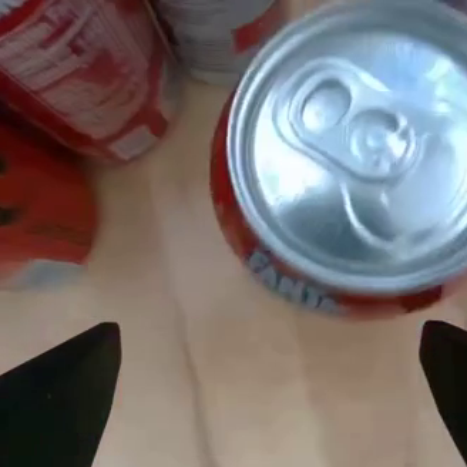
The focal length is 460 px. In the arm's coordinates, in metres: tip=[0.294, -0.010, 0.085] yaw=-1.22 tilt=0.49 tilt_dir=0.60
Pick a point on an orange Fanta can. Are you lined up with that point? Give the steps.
Orange Fanta can: pixel (379, 150)
Where the gripper would land: (282, 324)
Gap right in the picture: about 0.021 m
Gap up in the picture: about 0.036 m
Picture right, in the arm's axes = (cos(yaw), sin(yaw)) = (cos(-1.22), sin(-1.22)) = (0.344, -0.939)
Picture up, in the arm's axes = (-sin(yaw), cos(yaw)) = (0.939, 0.344)
Move = gap right * picture right + gap up * picture up = 0.021 * (0.344, -0.939) + 0.036 * (0.939, 0.344) = (0.041, -0.007) m
Goal = tip + move = (0.294, -0.010) + (0.041, -0.007) = (0.335, -0.017) m
Distance to move = sqrt(0.041^2 + (-0.007)^2) = 0.042 m
Lined up (within 0.02 m)? 0.042 >= 0.02, so no
